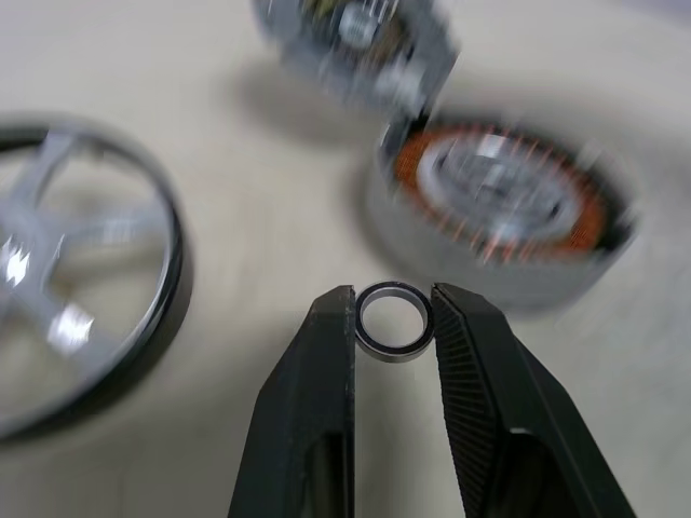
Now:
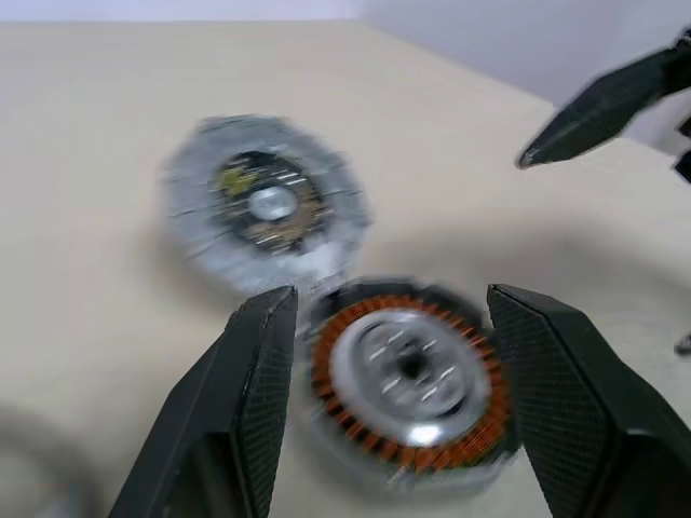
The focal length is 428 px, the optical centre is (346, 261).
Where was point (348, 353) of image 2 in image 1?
[433, 165]
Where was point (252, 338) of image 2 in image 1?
on the gripper
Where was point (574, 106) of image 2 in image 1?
out of view
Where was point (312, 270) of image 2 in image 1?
[398, 91]
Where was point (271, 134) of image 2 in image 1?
out of view
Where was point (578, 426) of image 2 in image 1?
on the gripper
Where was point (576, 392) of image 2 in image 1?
on the gripper
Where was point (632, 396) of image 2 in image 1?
on the gripper
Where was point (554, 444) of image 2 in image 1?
on the gripper
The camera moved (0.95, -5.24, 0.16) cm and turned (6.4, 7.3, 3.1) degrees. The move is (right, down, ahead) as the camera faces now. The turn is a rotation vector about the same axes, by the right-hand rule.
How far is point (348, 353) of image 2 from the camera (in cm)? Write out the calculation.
Match in image 1: (433, 165)
Lens distortion: small
Without the rotation = (433, 165) rotated by (-6.4, -7.3, -3.1) degrees = (372, 212)
Shift in y = 212 - 353 = -141 px
Pixels from centre = 212 - 261 = -49 px
Depth = (focal length * move down - pixels from centre * move ahead) / shift = (428 * (-5.24) - (-49) * 0.16) / (-141) = (-2242.72 - (-7.84)) / (-141) = -2234.88 / (-141) = 15.9 cm
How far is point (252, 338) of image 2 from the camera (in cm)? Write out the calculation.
Match in image 1: it moves with the camera, so can't triangulate
Depth ~ 7.4 cm
